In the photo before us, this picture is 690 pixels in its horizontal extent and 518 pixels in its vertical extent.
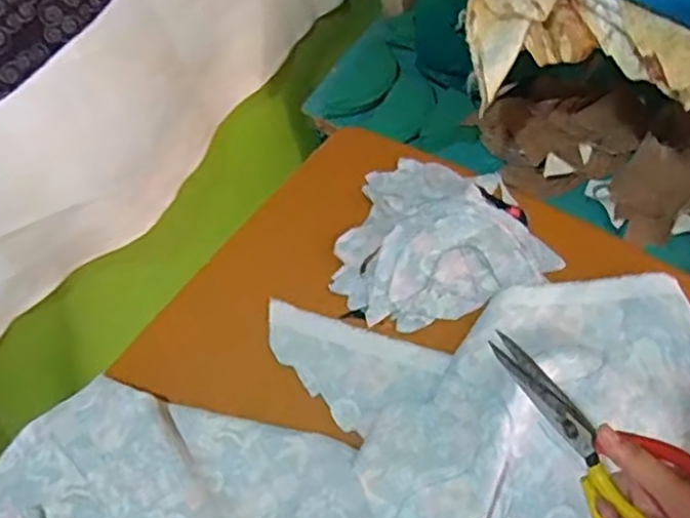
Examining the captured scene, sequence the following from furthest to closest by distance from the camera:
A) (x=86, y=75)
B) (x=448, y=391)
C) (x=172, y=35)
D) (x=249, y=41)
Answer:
(x=249, y=41) > (x=172, y=35) > (x=86, y=75) > (x=448, y=391)

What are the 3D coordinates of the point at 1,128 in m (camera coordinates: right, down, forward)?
(-0.283, -0.110, 0.635)

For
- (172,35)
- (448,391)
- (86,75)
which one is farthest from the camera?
(172,35)

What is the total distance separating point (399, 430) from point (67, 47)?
1.397ft

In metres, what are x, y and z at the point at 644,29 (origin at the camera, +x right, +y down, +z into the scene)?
(0.232, -0.177, 0.517)

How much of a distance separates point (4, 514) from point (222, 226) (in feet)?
1.495

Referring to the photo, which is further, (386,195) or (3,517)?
(386,195)

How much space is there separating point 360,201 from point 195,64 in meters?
0.256

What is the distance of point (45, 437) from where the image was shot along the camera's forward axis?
601mm

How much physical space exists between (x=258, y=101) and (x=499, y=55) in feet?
1.367

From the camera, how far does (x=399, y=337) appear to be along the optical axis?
24.17 inches

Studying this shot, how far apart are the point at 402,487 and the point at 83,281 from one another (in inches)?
19.19

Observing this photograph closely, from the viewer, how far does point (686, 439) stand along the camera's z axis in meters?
0.516

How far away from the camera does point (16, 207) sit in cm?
69.2

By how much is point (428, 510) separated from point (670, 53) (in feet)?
1.276

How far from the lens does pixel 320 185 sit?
71.3 centimetres

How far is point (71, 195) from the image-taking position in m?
0.716

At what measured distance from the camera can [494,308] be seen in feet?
1.964

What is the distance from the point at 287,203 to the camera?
71.6 cm

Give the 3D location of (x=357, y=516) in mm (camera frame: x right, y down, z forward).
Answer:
(13, 189, 525)

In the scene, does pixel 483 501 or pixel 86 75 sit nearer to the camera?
pixel 483 501

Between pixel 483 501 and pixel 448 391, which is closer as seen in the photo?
pixel 483 501

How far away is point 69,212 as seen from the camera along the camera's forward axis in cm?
73.0
